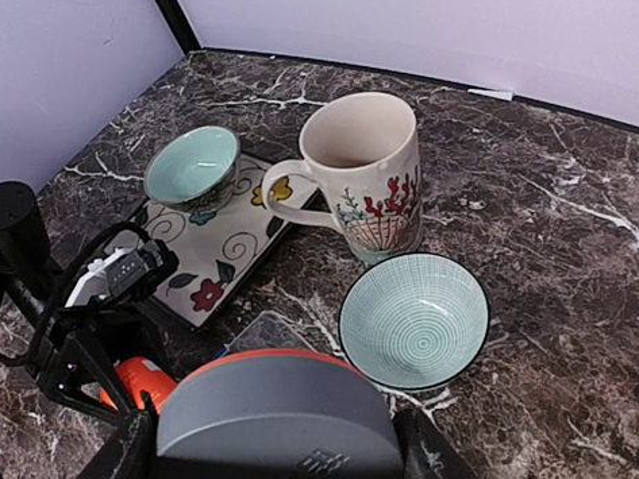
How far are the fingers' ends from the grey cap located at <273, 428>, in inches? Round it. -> approx 1in
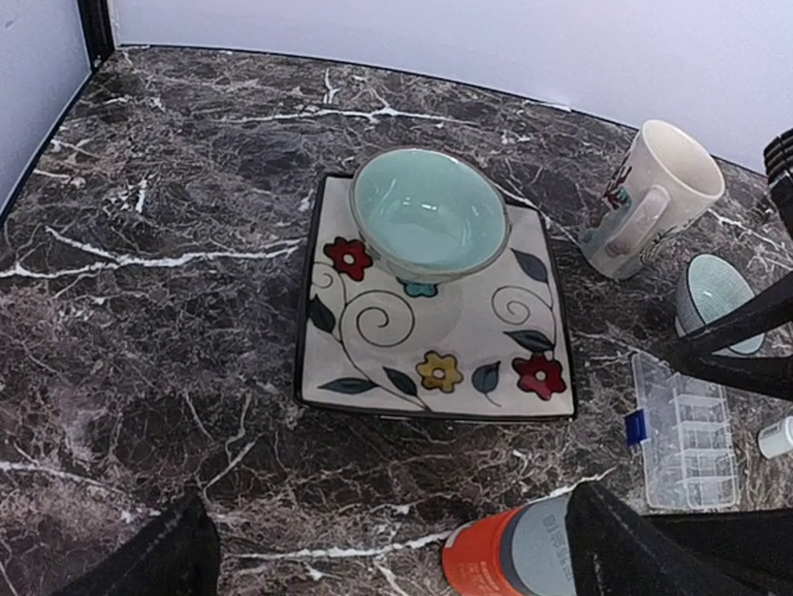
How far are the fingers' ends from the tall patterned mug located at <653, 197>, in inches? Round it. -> approx 13in
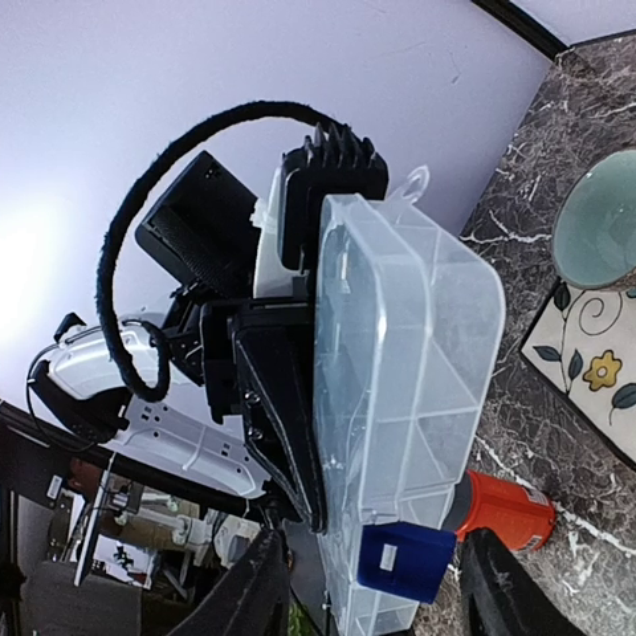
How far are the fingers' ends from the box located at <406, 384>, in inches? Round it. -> approx 2in
